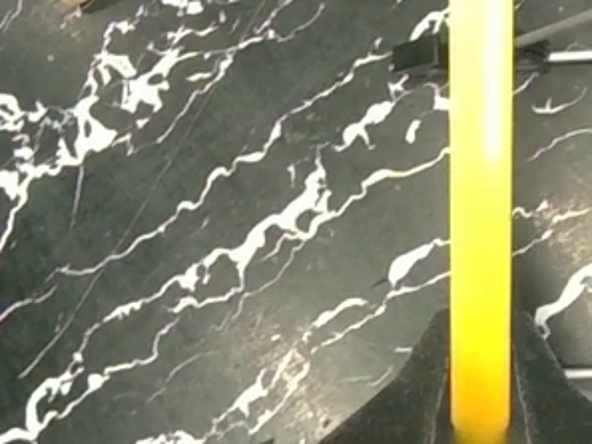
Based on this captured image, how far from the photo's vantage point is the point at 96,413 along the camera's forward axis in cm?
46.1

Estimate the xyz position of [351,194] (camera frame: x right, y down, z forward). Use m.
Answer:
(0.028, -0.014, 0.430)

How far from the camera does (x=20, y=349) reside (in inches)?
18.70

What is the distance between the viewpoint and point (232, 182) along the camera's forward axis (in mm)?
448

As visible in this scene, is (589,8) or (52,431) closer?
(589,8)

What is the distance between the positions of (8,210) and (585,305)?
0.295 m

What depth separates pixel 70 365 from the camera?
0.467m

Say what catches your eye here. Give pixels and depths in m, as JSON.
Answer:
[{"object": "yellow strip", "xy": [479, 26], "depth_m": 0.088}]

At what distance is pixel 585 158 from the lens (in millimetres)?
397

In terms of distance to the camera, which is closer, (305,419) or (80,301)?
(305,419)

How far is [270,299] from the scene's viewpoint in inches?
17.26

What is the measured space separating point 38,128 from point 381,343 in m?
0.209

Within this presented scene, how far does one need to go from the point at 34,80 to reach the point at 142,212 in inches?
3.57

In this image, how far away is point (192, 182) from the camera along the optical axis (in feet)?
1.490

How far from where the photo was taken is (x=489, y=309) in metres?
0.094

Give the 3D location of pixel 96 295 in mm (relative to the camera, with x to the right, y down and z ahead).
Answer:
(-96, 37, 465)

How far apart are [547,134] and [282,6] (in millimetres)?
149
